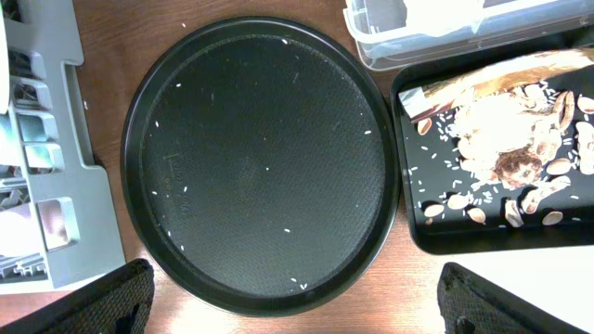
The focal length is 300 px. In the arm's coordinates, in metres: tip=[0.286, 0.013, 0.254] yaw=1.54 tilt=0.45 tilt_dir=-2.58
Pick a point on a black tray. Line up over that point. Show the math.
Black tray: pixel (452, 236)
Spot straight below the gripper: (354, 184)
Gap right in the image ≈ 0.104 m
Gap up in the image ≈ -0.050 m
Image right, in the arm's axes = (cos(yaw), sin(yaw)) = (cos(1.54), sin(1.54)) = (0.031, 1.000)
Image up, in the arm's axes = (-sin(yaw), cos(yaw)) = (-1.000, 0.031)
Move = gap right × image right + gap up × image up = 0.104 × (0.031, 1.000) + (-0.050) × (-1.000, 0.031) = (0.053, 0.102) m
Target = tip + move = (0.286, 0.013) + (0.053, 0.102) = (0.339, 0.115) m
Length of the move = √(0.053² + 0.102²) = 0.115 m
Already lined up (within 0.02 m)? 0.115 ≥ 0.02, so no
